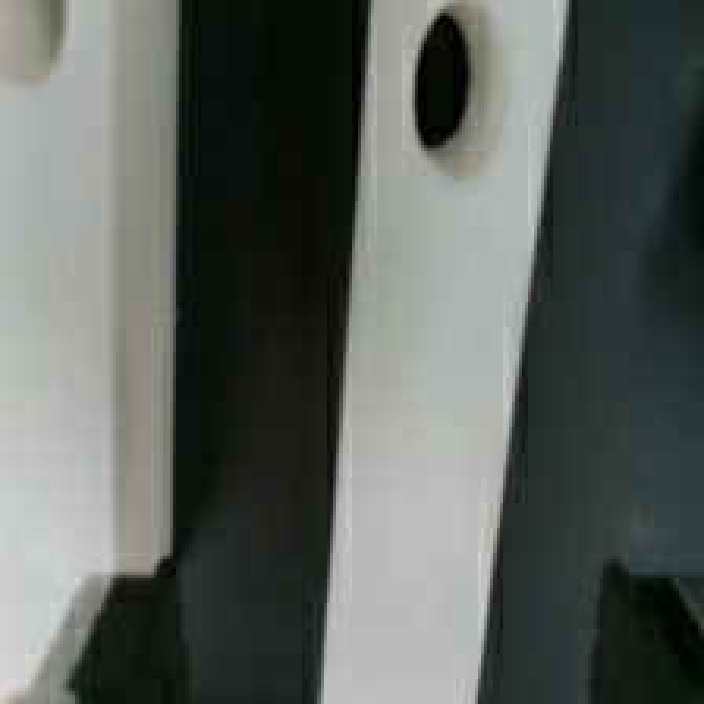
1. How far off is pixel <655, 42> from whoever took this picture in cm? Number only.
10.8
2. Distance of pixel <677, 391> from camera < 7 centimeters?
No
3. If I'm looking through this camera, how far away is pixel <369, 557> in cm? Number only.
9.5
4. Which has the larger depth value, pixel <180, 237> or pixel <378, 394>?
pixel <180, 237>
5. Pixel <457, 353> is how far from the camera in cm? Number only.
8.9
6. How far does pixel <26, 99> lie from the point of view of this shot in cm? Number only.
8.3
